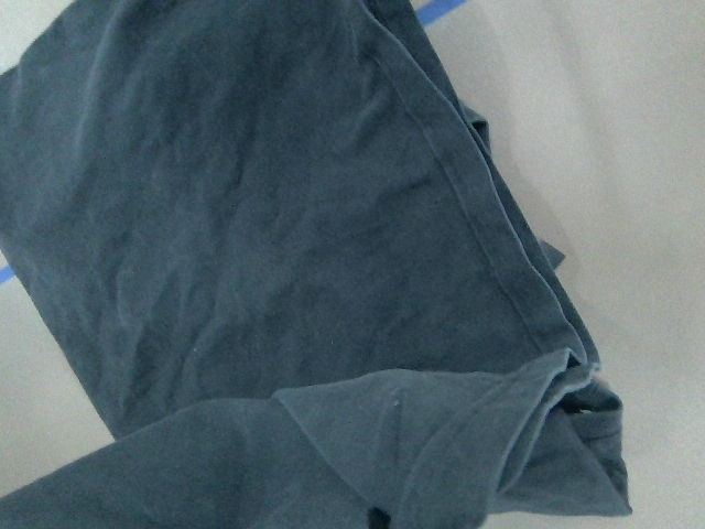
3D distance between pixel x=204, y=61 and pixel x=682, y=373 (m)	0.331
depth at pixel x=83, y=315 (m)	0.390
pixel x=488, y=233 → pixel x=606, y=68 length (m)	0.101
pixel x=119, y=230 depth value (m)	0.360
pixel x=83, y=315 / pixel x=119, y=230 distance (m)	0.082
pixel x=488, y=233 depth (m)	0.285
